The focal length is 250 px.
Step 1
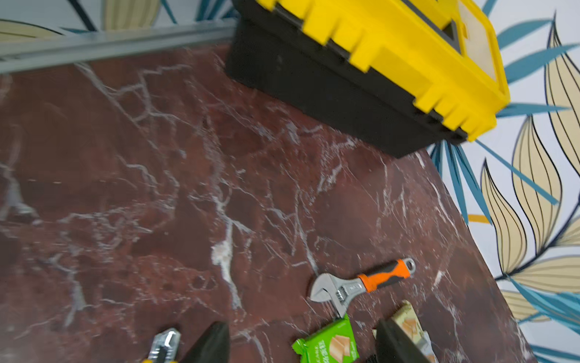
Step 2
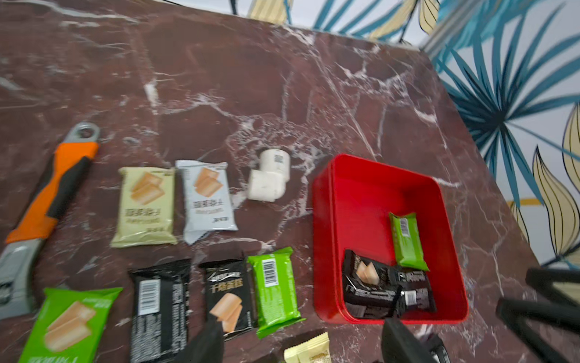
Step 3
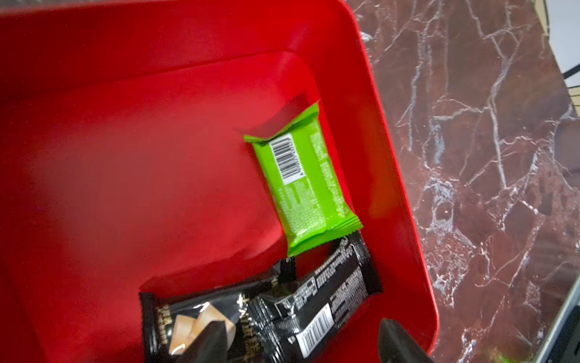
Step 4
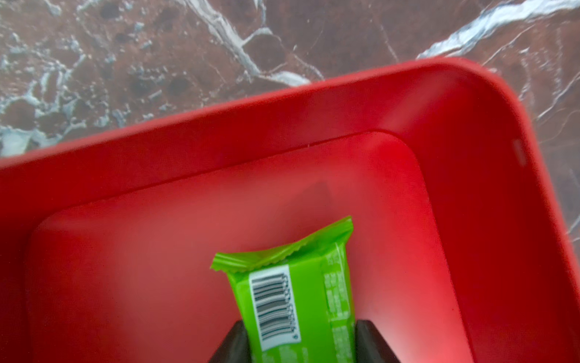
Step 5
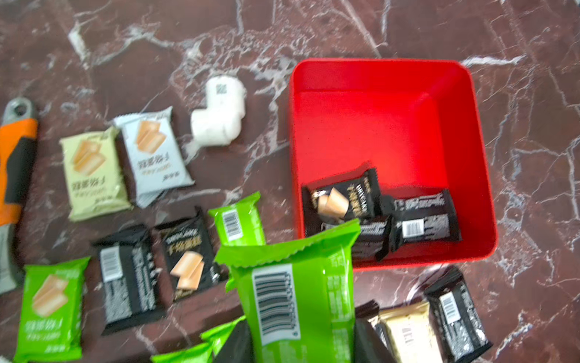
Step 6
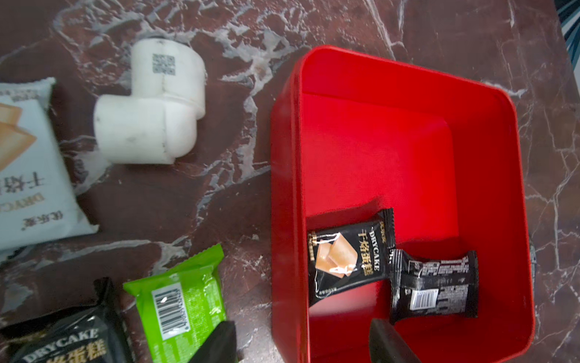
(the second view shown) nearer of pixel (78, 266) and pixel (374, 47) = pixel (78, 266)
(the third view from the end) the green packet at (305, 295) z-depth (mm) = 85
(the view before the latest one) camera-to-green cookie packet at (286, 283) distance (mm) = 88
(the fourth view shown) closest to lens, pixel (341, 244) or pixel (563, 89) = pixel (341, 244)
